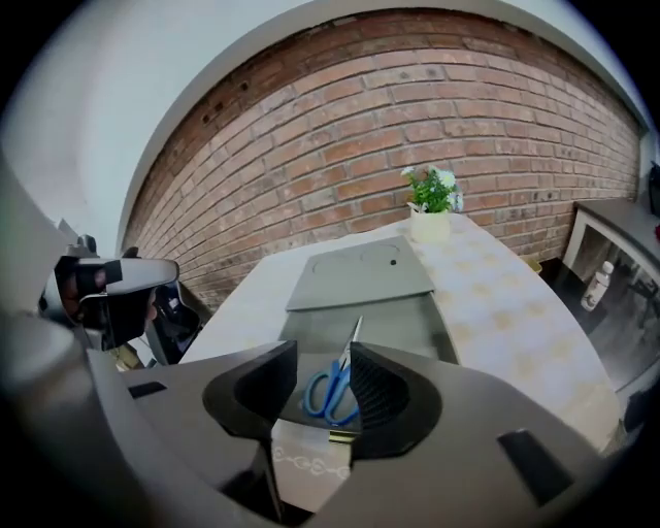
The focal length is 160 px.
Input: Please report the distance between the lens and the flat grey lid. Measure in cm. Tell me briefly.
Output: 27.0 cm, roughly.
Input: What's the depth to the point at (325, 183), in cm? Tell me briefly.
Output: 45.1 cm or so.
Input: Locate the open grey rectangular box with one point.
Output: (413, 320)
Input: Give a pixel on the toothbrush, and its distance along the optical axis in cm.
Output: I'd need a view that shows the toothbrush, and this one doesn't.
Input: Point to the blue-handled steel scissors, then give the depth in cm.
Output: (335, 385), 16.5 cm
